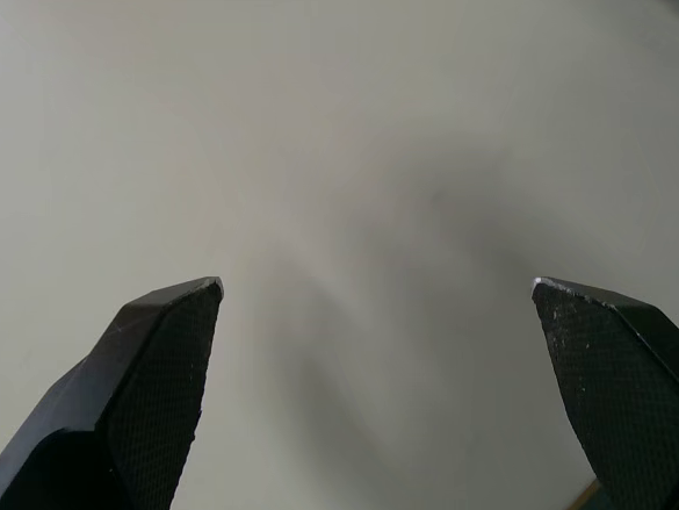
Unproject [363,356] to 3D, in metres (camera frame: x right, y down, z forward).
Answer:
(0.008, 0.032, 0.147)

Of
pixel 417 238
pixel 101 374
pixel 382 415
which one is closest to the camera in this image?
pixel 101 374

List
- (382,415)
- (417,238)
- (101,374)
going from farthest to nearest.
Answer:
(417,238), (382,415), (101,374)

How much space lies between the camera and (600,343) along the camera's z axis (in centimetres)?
7.7

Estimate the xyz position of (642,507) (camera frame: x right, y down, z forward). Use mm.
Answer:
(43, 36, 65)

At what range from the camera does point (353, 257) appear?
0.162 metres

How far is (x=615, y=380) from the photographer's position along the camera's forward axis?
2.84 inches

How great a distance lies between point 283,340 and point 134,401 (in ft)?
0.289

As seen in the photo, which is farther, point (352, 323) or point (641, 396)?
point (352, 323)

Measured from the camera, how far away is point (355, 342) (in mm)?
149

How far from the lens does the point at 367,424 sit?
0.137m

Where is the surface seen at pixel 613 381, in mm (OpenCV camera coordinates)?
(44, 20, 73)

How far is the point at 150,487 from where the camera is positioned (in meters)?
0.065

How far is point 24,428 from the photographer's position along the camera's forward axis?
0.187ft

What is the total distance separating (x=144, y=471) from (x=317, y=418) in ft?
0.257

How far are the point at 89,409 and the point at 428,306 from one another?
0.114m

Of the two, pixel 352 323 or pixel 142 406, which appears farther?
pixel 352 323

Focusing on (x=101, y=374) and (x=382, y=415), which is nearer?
(x=101, y=374)

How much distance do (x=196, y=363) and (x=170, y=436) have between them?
0.016 meters

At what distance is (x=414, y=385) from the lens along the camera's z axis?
142mm

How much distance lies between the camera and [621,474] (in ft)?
0.228

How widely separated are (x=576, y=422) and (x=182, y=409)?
0.070 meters

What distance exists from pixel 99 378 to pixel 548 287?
0.282 ft
